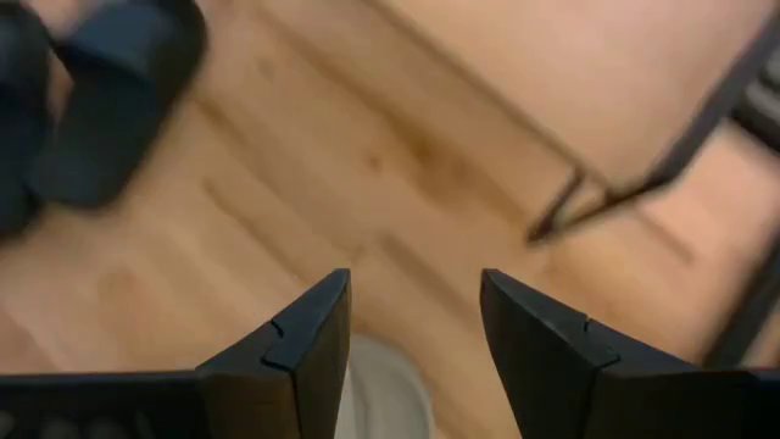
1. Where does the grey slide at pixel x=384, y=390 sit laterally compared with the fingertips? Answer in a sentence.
The left/right displacement of the grey slide at pixel x=384, y=390 relative to the tool tip is 1.4 centimetres to the left.
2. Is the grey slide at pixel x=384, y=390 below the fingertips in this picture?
Yes.
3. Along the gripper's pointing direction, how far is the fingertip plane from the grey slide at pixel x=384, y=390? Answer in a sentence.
Along where the gripper points, the separation between its tips and the grey slide at pixel x=384, y=390 is 16.3 centimetres.
